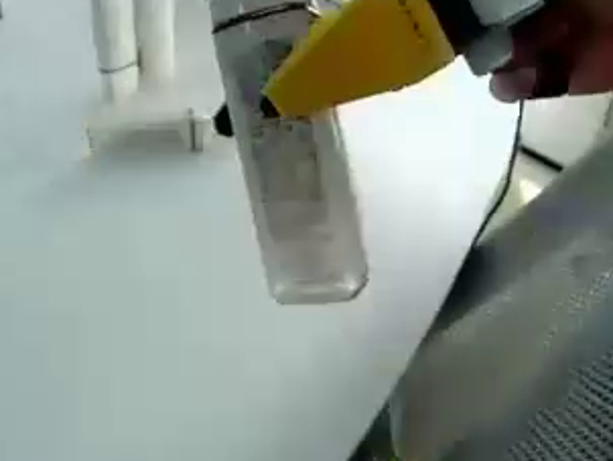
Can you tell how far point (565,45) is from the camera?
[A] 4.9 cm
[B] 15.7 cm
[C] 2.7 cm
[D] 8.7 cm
B
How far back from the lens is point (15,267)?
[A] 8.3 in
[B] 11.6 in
A
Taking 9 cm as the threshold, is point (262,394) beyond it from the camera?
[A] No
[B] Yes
B
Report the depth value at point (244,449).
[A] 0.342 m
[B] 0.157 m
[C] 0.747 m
B
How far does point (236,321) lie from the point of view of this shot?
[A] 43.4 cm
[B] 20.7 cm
B
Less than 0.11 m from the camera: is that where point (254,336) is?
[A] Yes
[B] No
B
